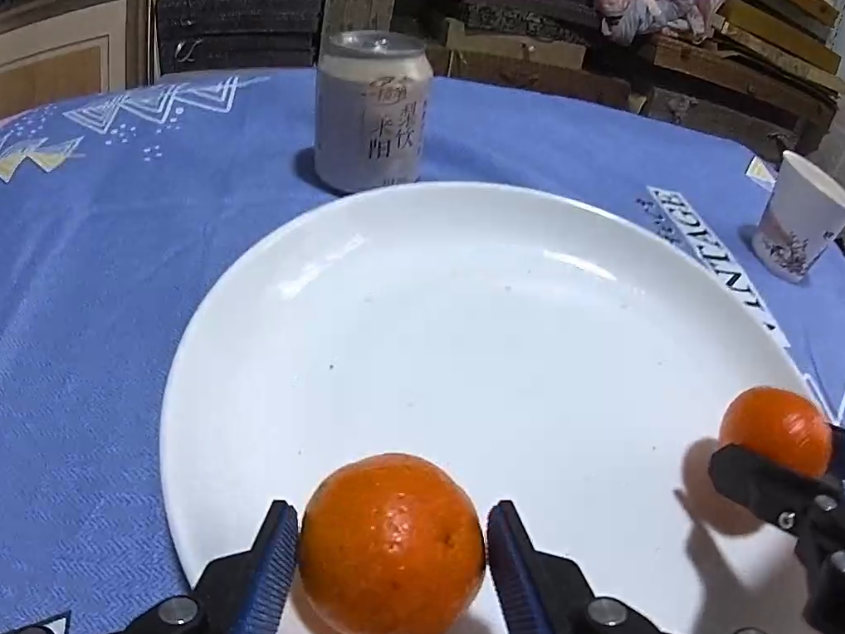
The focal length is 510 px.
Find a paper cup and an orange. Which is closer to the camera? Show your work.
Paper cup: at (810, 207), depth ≈ 24.6 cm
Orange: at (390, 555), depth ≈ 9.7 cm
Compare the depths: 9.7 < 24.6
Closer: orange
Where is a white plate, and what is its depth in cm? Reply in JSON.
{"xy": [520, 338], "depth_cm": 21.2}
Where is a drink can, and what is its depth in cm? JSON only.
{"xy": [372, 80], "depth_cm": 22.8}
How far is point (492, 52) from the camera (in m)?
1.005
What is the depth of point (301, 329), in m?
0.191
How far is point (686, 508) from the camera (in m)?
0.165
